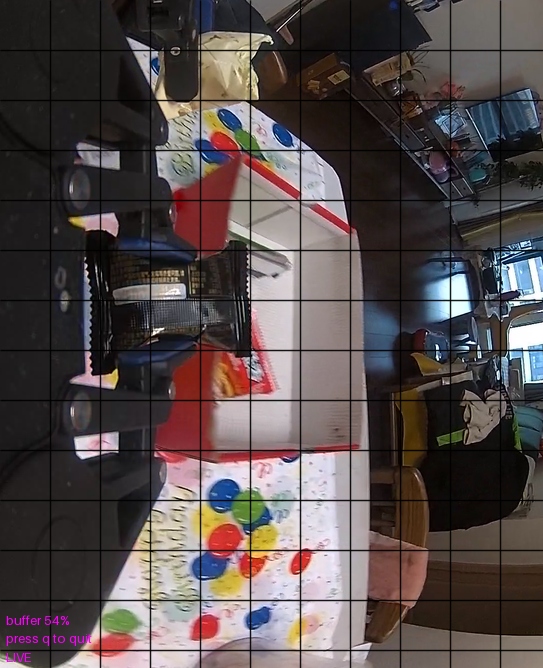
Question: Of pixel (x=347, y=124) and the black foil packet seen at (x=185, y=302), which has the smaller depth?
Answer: the black foil packet seen at (x=185, y=302)

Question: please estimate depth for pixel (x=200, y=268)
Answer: 0.14 metres

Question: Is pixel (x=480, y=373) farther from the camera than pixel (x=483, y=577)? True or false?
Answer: true

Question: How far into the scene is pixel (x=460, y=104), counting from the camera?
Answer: 2.64 metres

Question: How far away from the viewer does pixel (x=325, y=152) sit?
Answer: 2.11 metres

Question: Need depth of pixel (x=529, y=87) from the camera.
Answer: 2.21 metres

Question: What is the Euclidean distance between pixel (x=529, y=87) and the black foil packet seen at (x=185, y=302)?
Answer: 3.80 metres

